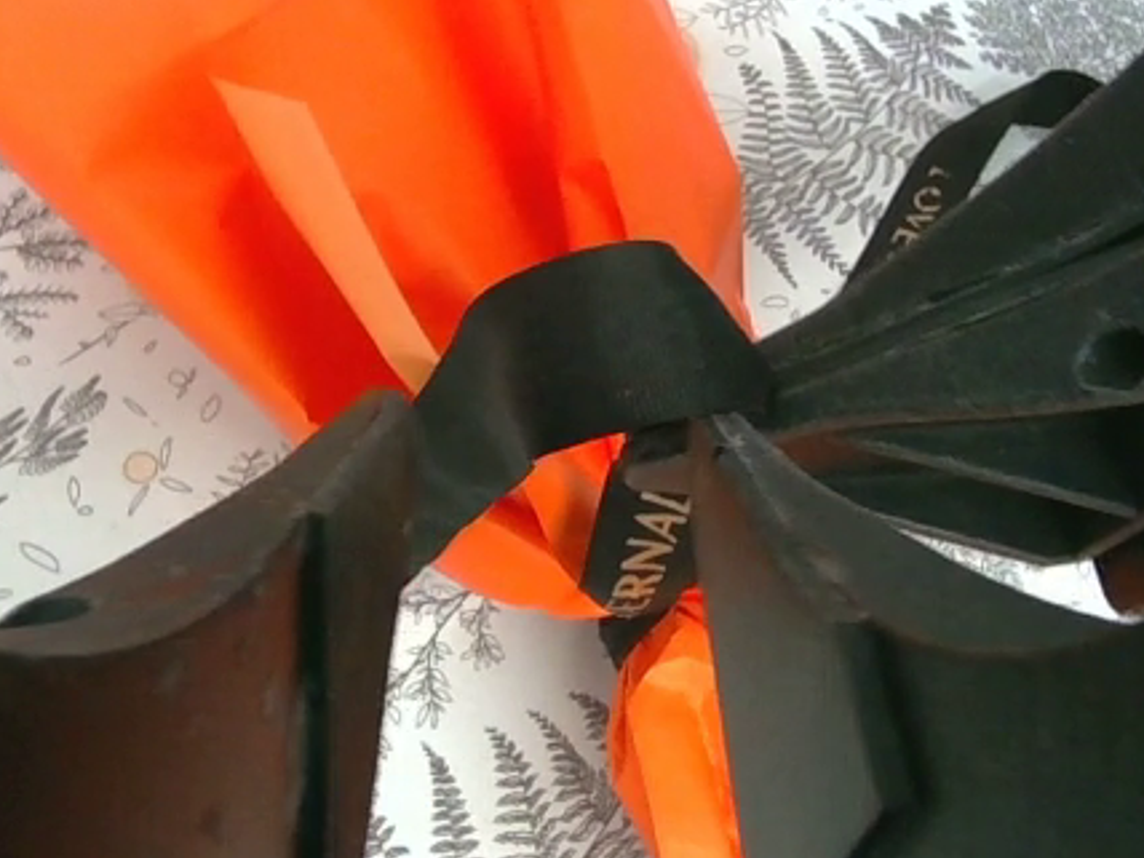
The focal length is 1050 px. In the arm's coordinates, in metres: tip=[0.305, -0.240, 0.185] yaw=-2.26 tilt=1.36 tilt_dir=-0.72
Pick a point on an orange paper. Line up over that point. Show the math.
Orange paper: pixel (169, 124)
Going straight down, the gripper lands at: (546, 417)
Gap right in the image ≈ -0.084 m
Gap up in the image ≈ 0.107 m
Image right, in the arm's axes = (cos(yaw), sin(yaw)) = (cos(-2.26), sin(-2.26)) = (-0.636, -0.772)
Image up, in the arm's axes = (-sin(yaw), cos(yaw)) = (0.772, -0.636)
Move = gap right * image right + gap up * image up = -0.084 * (-0.636, -0.772) + 0.107 * (0.772, -0.636) = (0.136, -0.003) m
New position = tip + move = (0.305, -0.240) + (0.136, -0.003) = (0.441, -0.243) m
Distance to move = sqrt(0.136^2 + (-0.003)^2) = 0.136 m
Lined up before moving (within 0.02 m)? 0.136 >= 0.02, so no
